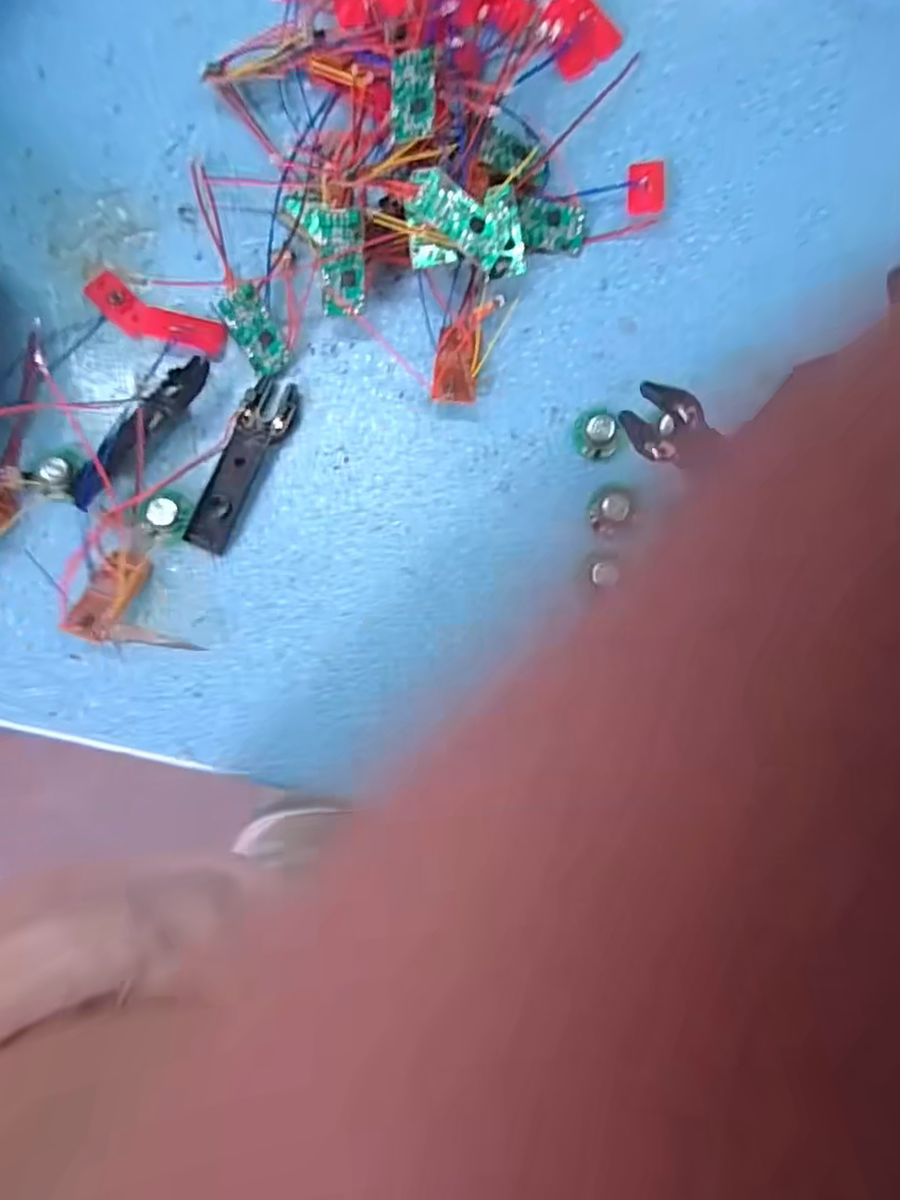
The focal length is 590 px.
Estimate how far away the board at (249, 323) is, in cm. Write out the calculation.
Endpoints: (230, 286), (277, 376)
Physical size ≈ 5.2 cm
Apparent size = √((277 - 230)² + (376 - 286)²) = 102 px
Distance from the camera = focal length × physical size / apparent size = 590 × 5.2 / 102 = 30.1 cm
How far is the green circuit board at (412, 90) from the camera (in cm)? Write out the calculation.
Endpoints: (412, 50), (412, 143)
Physical size ≈ 4.4 cm
Apparent size = 143 - 50 = 93 px
Distance from the camera = focal length × physical size / apparent size = 590 × 4.4 / 93 = 27.9 cm
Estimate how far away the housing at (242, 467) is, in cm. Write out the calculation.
Endpoints: (287, 383), (210, 554)
Physical size ≈ 9.4 cm
Apparent size = √((287 - 210)² + (554 - 383)²) = 188 px
Distance from the camera = focal length × physical size / apparent size = 590 × 9.4 / 188 = 29.5 cm
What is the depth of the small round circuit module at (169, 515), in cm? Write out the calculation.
Endpoints: (139, 512), (192, 512)
Physical size ≈ 2.6 cm
Apparent size = 192 - 139 = 53 px
Distance from the camera = focal length × physical size / apparent size = 590 × 2.6 / 53 = 28.9 cm
